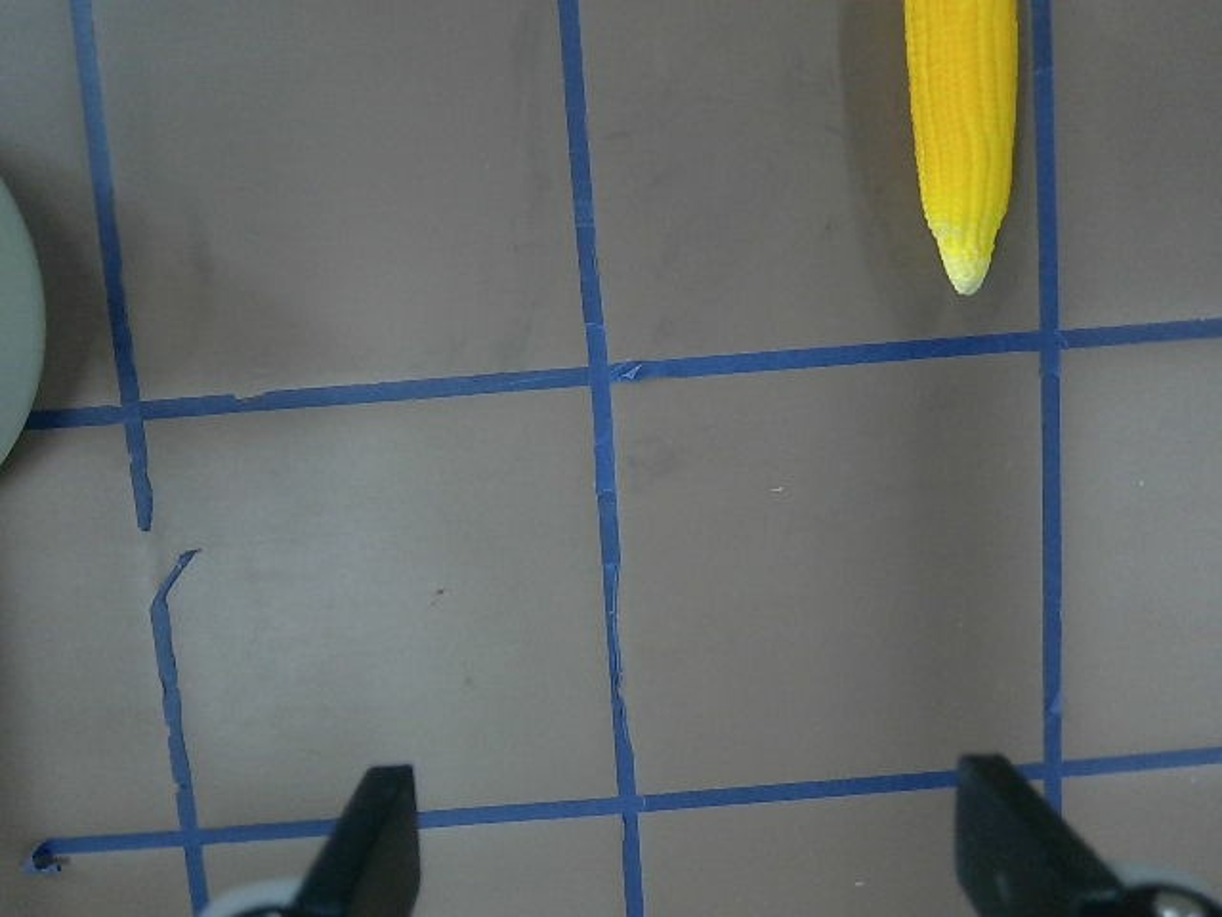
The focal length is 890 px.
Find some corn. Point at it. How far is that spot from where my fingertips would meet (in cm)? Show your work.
Where the fingertips would meet: pixel (680, 781), depth ≈ 16.0 cm
Corn: pixel (961, 134), depth ≈ 40.9 cm
Ahead = object depth - fingertip depth = 40.9 - 16.0 = 24.9 cm
Right of the fingertips ≈ 14.8 cm
Down from the fingertips ≈ -20.9 cm
Total distance = √(ahead² + right² + down²) = √(24.9² + 14.8² + (-20.9)²) = 35.7 cm
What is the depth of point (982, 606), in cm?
48.3
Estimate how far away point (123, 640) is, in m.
0.480
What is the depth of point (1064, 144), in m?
0.450
